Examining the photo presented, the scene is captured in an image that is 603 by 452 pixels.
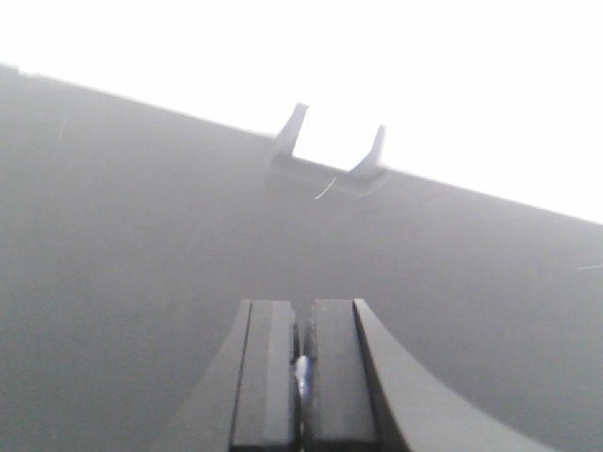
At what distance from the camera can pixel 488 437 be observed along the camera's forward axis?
0.067 m

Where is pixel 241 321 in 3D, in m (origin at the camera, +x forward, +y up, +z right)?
(0.105, -0.025, -0.014)

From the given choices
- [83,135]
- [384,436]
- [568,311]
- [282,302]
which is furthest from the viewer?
[83,135]

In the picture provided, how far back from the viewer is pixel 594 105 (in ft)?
1.986

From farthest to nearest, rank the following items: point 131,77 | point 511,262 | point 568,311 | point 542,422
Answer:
point 131,77 > point 511,262 > point 568,311 > point 542,422

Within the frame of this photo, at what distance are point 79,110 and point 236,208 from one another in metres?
0.335

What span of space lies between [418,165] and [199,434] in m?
0.666

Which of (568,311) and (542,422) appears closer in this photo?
(542,422)

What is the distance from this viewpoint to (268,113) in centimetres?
70.8

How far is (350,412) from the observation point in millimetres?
82

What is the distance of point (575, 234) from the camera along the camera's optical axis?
67.2 cm

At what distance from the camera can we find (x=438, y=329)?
46.7cm

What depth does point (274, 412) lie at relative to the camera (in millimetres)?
79

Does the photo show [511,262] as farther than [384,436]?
Yes

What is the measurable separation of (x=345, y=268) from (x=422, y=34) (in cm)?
32.5

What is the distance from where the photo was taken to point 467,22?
585 mm

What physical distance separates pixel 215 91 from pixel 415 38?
0.986ft

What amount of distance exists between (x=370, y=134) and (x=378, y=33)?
0.453 ft

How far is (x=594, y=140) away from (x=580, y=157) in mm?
27

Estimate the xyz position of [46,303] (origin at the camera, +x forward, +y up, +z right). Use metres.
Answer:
(0.407, -0.079, -0.221)

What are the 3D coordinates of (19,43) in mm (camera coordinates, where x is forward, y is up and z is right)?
(735, 266, -443)

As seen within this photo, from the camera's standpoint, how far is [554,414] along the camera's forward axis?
406mm

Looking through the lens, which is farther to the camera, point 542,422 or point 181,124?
point 181,124
